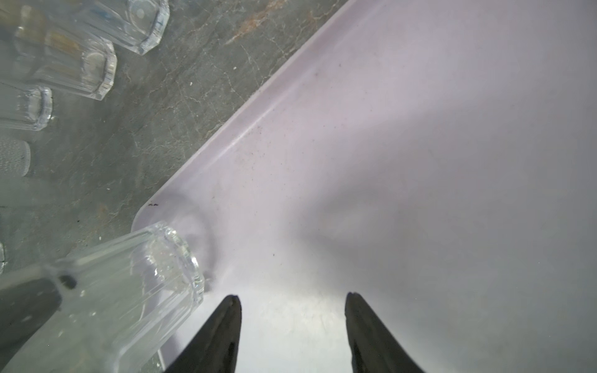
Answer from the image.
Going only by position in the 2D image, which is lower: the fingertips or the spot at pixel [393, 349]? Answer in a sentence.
In the 2D image, the spot at pixel [393, 349] appears lower than the fingertips.
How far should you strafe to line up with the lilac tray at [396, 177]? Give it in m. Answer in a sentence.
The side-to-side move that centers the gripper on the lilac tray at [396, 177] is 0.056 meters to the right.
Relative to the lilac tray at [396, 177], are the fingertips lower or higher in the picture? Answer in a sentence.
In the picture, the fingertips appear lower than the lilac tray at [396, 177].
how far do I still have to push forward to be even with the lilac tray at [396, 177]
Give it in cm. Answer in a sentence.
The fingertips would draw level with the lilac tray at [396, 177] after a forward move of 3.7 centimeters.
